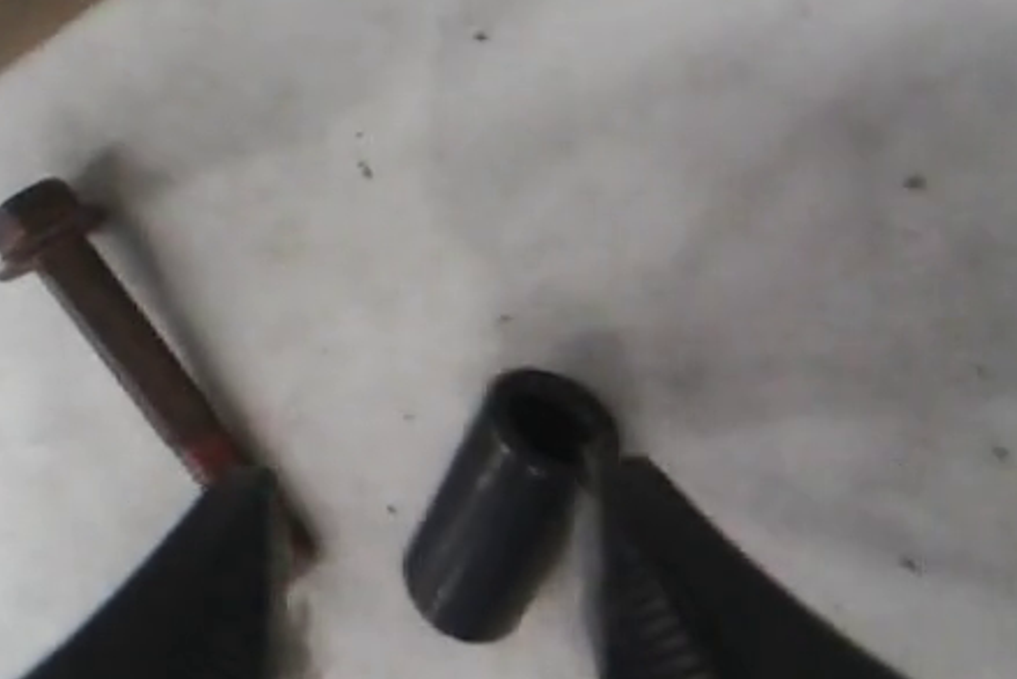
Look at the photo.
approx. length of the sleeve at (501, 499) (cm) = 3.7
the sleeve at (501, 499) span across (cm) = 1.7
